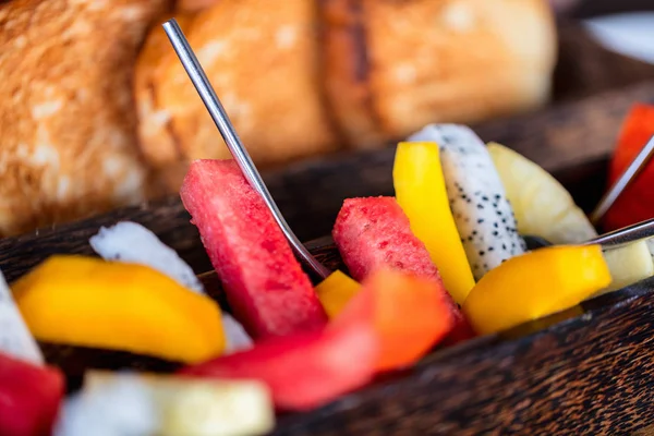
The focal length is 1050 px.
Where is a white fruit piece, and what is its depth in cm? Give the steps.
Position in the image: (160, 261)
Edges: (101, 228), (252, 341)
Apparent size = sqrt((252 - 101)^2 + (341 - 228)^2) = 189 px
Physical size ≈ 5.4 cm
Distance from the camera = focal length * physical size / apparent size = 1050 * 5.4 / 189 = 30.0 cm
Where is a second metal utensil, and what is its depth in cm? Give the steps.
Position in the image: (233, 138)
Edges: (166, 23), (321, 276)
Apparent size = sqrt((321 - 166)^2 + (276 - 23)^2) = 297 px
Physical size ≈ 8.7 cm
Distance from the camera = focal length * physical size / apparent size = 1050 * 8.7 / 297 = 30.8 cm
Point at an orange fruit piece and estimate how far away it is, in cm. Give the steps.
Position in the image: (400, 315)
Edges: (353, 297), (445, 335)
Apparent size = sqrt((445 - 353)^2 + (335 - 297)^2) = 100 px
Physical size ≈ 2.5 cm
Distance from the camera = focal length * physical size / apparent size = 1050 * 2.5 / 100 = 26.2 cm
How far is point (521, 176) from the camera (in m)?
0.371
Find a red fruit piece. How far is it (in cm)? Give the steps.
Position in the image: (303, 365)
Edges: (183, 374), (375, 359)
Apparent size = sqrt((375 - 183)^2 + (374 - 359)^2) = 193 px
Physical size ≈ 4.7 cm
Distance from the camera = focal length * physical size / apparent size = 1050 * 4.7 / 193 = 25.6 cm
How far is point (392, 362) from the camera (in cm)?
27.0
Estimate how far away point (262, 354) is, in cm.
26.2
